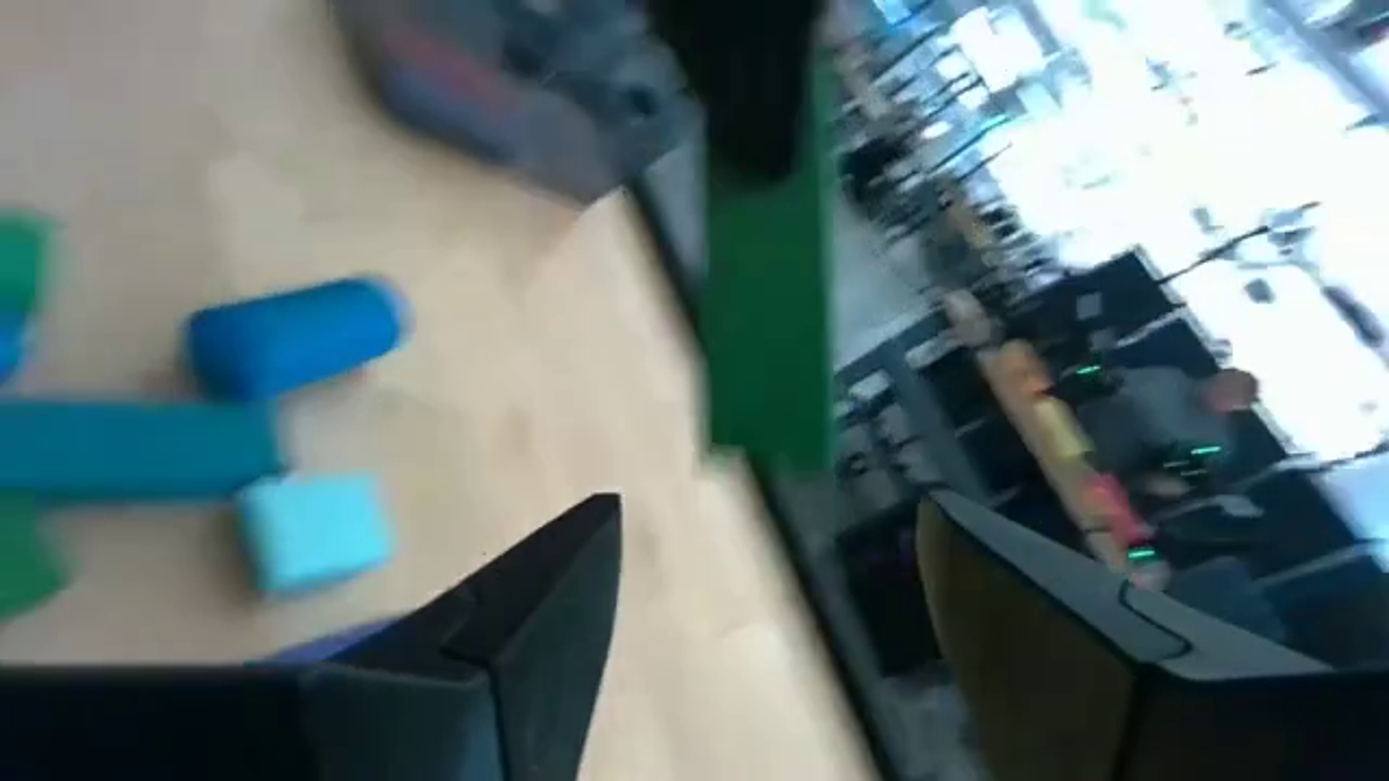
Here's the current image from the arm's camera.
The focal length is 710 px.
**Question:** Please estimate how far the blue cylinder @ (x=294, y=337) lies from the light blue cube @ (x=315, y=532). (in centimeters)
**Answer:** 6.1

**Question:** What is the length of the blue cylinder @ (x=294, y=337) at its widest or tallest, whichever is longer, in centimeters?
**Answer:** 7.0

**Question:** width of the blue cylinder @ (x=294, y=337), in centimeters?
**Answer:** 2.9

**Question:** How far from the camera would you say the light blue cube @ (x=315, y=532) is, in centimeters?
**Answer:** 19.8

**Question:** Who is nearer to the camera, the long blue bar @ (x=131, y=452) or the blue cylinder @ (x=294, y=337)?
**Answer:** long blue bar

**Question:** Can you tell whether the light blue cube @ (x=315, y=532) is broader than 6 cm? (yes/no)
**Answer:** no

